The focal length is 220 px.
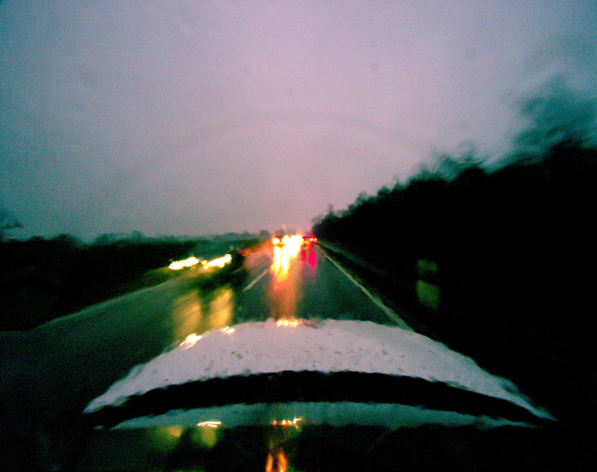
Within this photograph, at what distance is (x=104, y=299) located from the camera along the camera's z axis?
6460mm

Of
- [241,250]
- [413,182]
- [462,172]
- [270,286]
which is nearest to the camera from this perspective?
[270,286]

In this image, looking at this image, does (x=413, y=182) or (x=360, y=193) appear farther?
(x=360, y=193)

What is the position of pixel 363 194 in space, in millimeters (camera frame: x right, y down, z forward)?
(8959, -5847, 32998)

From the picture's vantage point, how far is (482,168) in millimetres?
11956

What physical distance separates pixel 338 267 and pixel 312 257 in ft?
45.5

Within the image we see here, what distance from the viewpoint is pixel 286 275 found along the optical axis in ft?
28.1

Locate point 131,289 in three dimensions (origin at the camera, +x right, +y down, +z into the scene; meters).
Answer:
(-5.85, 1.84, 7.64)

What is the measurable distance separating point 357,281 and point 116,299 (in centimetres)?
709

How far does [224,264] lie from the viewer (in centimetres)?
909

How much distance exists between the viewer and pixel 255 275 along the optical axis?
8.36m

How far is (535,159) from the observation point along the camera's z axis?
8.93 meters

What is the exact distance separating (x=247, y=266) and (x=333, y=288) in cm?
566

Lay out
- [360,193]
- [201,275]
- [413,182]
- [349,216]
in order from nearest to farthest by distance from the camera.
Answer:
[201,275] < [413,182] < [360,193] < [349,216]

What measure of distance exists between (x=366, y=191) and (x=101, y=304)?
31.8 meters

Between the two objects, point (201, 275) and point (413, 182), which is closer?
point (201, 275)

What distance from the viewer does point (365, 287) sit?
6616 mm

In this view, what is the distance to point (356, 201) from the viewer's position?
37847 millimetres

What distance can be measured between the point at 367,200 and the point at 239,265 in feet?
84.2

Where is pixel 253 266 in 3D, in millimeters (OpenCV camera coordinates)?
(-2515, 1624, 11486)

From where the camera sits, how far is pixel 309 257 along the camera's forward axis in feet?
81.1

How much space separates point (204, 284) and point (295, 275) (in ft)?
11.8

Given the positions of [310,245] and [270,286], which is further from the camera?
[310,245]
